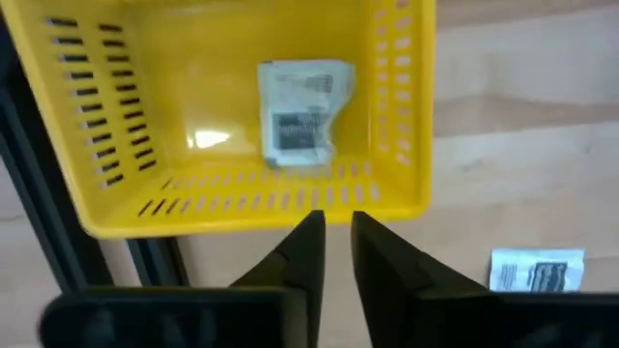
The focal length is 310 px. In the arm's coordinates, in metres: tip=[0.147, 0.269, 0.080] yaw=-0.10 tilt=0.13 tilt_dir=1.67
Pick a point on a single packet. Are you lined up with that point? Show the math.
Single packet: pixel (539, 271)
Spot straight below the gripper: (336, 200)
Gap right in the image ≈ 0.137 m
Gap up in the image ≈ -0.065 m
Image right, in the arm's axes = (cos(yaw), sin(yaw)) = (cos(-0.10), sin(-0.10)) = (0.995, -0.100)
Image up, in the arm's axes = (-sin(yaw), cos(yaw)) = (0.100, 0.995)
Move = gap right × image right + gap up × image up = 0.137 × (0.995, -0.100) + (-0.065) × (0.100, 0.995) = (0.130, -0.078) m
Target = tip + move = (0.147, 0.269) + (0.130, -0.078) = (0.277, 0.191) m
Length of the move = √(0.130² + (-0.078)²) = 0.152 m
Lined up (within 0.02 m)? 0.152 ≥ 0.02, so no
